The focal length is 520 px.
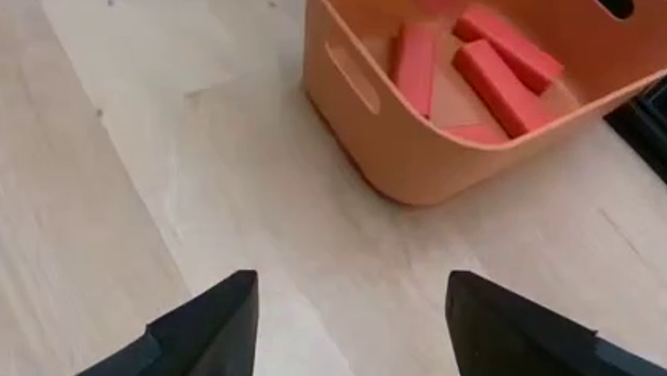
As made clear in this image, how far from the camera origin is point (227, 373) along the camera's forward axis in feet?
0.249

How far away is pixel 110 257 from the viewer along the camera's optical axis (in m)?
0.230

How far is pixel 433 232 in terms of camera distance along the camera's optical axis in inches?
11.03

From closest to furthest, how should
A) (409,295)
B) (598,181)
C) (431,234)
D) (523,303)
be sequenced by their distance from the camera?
(523,303), (409,295), (431,234), (598,181)

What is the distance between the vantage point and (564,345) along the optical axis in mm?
72

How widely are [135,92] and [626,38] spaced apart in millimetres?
297

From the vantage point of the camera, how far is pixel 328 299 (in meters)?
0.246

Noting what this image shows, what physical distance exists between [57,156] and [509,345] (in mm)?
240

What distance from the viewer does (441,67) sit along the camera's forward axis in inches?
13.62

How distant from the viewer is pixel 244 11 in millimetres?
332

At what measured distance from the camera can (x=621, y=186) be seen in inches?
13.05

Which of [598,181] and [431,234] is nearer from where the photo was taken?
[431,234]

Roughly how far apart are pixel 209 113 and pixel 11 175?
104 mm

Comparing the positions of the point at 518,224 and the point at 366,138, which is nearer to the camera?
the point at 366,138

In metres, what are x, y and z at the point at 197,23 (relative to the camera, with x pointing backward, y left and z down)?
(-0.317, 0.085, -0.103)

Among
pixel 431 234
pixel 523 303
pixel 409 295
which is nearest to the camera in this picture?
pixel 523 303

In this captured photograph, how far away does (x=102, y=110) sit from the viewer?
0.268 m

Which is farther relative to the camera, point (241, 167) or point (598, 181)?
point (598, 181)

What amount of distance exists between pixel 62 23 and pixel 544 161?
0.995 ft

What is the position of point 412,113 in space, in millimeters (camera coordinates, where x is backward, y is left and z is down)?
(-214, -32, -31)

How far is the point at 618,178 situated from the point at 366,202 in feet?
0.572

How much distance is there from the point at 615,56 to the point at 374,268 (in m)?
0.214

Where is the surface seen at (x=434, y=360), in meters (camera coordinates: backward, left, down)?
(-0.243, -0.048, 0.082)
